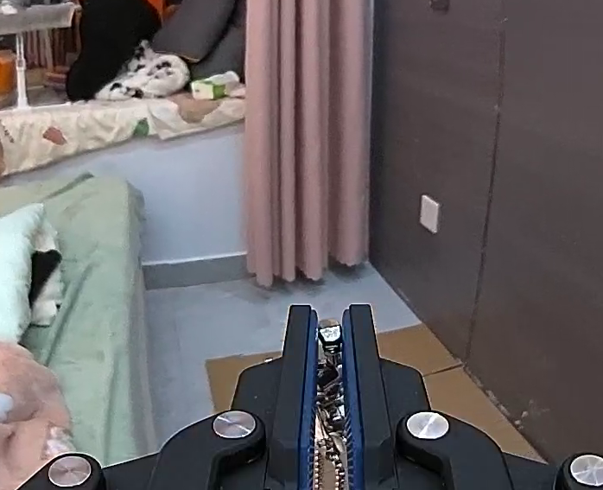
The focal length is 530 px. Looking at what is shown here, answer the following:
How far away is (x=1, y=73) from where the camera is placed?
1477mm

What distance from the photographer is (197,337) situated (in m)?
1.584

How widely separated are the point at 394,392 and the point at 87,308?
91.2cm

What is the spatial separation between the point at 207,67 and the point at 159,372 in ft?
3.303

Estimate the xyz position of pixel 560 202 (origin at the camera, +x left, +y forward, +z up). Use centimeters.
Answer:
(-50.5, 95.5, 7.3)

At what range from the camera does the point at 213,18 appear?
174.2 centimetres

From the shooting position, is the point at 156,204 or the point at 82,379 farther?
the point at 156,204

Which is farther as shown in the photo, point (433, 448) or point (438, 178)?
point (438, 178)

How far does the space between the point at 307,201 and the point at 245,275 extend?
1.271 ft

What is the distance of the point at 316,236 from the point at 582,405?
101.8 cm

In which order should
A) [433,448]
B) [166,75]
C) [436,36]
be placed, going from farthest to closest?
[166,75]
[436,36]
[433,448]

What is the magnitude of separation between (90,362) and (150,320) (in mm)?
896

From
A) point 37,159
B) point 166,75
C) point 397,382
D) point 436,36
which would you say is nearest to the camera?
point 397,382

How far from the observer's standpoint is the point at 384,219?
1.797m

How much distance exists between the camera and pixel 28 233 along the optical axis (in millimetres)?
916

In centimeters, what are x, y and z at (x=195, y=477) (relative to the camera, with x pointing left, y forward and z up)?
(1.5, 6.8, -3.3)

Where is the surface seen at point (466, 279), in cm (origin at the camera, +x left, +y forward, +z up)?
(-42.8, 134.8, -9.6)

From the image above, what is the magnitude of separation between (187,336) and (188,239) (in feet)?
1.217

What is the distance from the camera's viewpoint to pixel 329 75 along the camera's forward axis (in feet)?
5.232

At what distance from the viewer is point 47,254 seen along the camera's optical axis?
3.069 feet

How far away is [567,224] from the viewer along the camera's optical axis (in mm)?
943

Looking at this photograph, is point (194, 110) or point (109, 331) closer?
point (109, 331)

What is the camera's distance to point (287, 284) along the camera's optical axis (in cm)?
186.3
